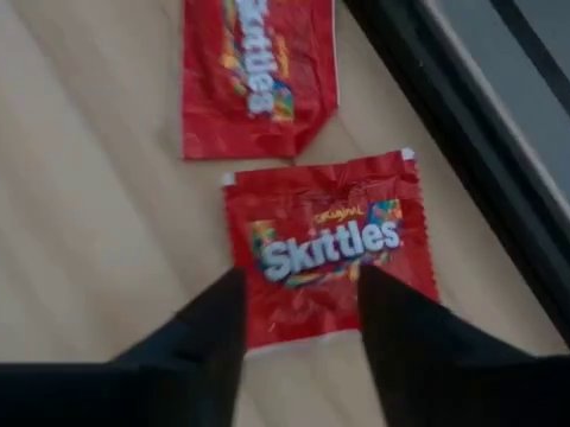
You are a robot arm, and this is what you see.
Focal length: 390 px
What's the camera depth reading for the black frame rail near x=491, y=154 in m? 0.169
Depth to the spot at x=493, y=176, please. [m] 0.170
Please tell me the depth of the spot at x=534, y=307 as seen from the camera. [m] 0.181
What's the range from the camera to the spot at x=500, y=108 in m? 0.174
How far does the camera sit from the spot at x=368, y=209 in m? 0.166
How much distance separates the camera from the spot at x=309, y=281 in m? 0.159
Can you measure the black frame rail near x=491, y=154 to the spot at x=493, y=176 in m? 0.009
